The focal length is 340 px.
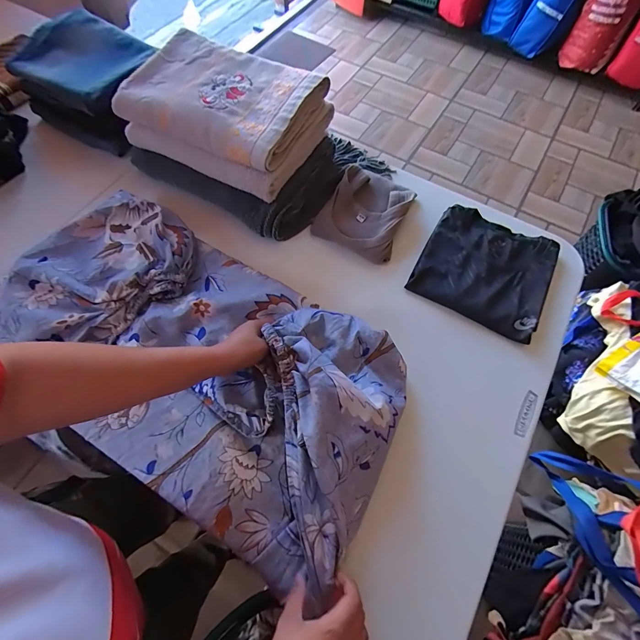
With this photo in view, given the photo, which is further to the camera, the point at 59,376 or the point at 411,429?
the point at 411,429

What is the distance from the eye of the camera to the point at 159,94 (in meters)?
0.60

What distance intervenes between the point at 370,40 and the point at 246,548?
2.87 meters

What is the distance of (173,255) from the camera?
1.898ft

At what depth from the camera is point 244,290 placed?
1.891 feet

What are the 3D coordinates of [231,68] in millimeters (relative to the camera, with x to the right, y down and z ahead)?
(-162, -459, 615)

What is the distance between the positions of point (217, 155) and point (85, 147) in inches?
15.60

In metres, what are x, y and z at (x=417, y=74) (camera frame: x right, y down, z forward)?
(0.611, -1.543, 2.113)

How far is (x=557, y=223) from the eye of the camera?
1.63m

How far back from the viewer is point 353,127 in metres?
1.86

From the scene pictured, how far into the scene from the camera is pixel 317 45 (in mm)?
2148

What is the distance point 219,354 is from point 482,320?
43.5cm

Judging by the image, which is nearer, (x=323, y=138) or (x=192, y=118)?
(x=192, y=118)

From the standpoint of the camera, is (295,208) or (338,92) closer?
(295,208)

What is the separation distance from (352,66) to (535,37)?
3.437 feet

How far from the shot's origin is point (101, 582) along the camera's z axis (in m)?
0.28

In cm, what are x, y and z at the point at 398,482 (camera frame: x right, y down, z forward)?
(13.0, 27.0, 55.9)

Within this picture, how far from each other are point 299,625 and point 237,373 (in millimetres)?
313

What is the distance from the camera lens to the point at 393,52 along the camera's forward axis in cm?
221.3

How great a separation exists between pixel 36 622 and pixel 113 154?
825 mm

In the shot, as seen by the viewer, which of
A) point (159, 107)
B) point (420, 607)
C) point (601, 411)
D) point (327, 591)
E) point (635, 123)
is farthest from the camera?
point (635, 123)

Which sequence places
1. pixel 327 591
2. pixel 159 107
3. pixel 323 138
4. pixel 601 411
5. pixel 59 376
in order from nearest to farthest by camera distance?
pixel 59 376
pixel 327 591
pixel 159 107
pixel 323 138
pixel 601 411

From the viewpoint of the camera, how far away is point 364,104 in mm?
1981
